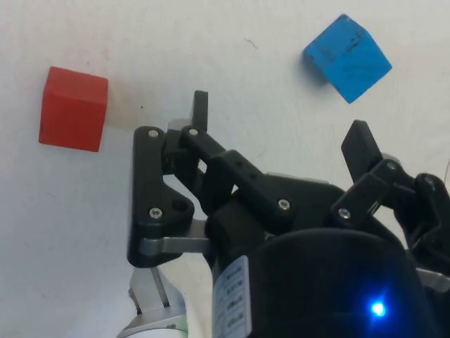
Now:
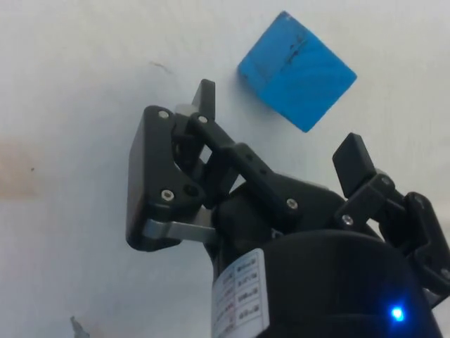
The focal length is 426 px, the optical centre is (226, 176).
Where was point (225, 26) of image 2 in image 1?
[301, 19]
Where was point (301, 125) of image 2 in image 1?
[348, 98]
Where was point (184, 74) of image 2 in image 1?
[265, 51]
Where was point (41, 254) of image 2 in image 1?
[129, 177]
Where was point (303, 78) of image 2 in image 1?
[356, 63]
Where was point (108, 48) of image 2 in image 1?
[218, 25]
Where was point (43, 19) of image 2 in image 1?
out of view
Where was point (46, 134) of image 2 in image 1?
[158, 82]
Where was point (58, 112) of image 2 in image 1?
[171, 67]
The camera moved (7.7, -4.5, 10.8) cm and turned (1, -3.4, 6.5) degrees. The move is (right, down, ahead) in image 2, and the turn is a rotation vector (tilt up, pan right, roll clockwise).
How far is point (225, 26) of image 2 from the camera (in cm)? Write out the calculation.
Same point in image 1: (301, 19)
Lens distortion: small
Corrected for the turn = (301, 19) rotated by (-1, 3.4, -6.5) degrees = (309, 17)
Disparity in x = 309 − 225 = 84 px
Pixels from centre = 309 − 226 = 83 px
Depth = (focal length × move right − pixels from centre × move ahead) ÷ disparity = (426 × 7.7 − 83 × 10.8) ÷ 84 = (3280.2 − 896.4) ÷ 84 = 2383.8 ÷ 84 = 28.4 cm
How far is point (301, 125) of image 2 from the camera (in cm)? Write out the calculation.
Same point in image 1: (348, 98)
Lens distortion: small
Corrected for the turn = (348, 98) rotated by (-1, 3.4, -6.5) degrees = (366, 89)
Disparity in x = 366 − 301 = 65 px
Pixels from centre = 366 − 226 = 140 px
Depth = (focal length × move right − pixels from centre × move ahead) ÷ disparity = (426 × 7.7 − 140 × 10.8) ÷ 65 = (3280.2 − 1512) ÷ 65 = 1768.2 ÷ 65 = 27.2 cm
